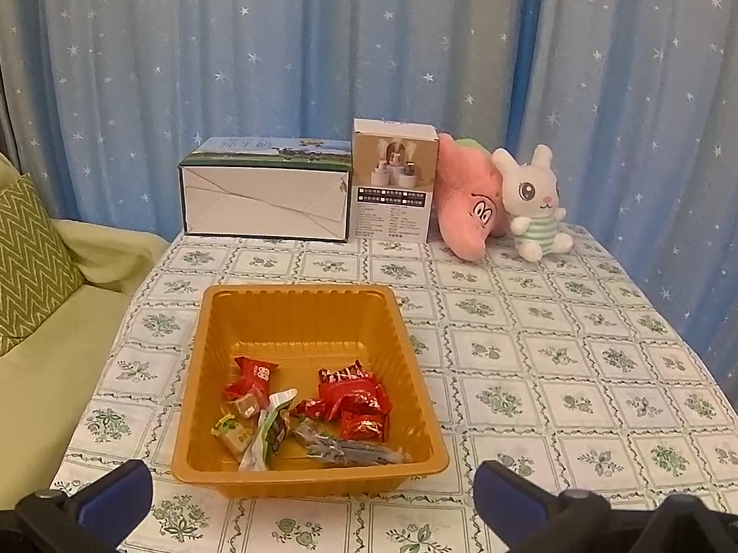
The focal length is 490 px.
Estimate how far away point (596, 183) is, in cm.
90.9
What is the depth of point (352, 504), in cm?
41.4
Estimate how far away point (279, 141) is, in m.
0.857
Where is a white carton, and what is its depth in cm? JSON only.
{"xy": [263, 196], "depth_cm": 76.1}
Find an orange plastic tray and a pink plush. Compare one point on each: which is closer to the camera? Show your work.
Orange plastic tray: at (299, 305), depth ≈ 56.7 cm
Pink plush: at (467, 206), depth ≈ 76.4 cm
Compare the depths: 56.7 < 76.4
Closer: orange plastic tray
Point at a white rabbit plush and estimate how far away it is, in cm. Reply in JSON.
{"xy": [530, 200], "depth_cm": 72.0}
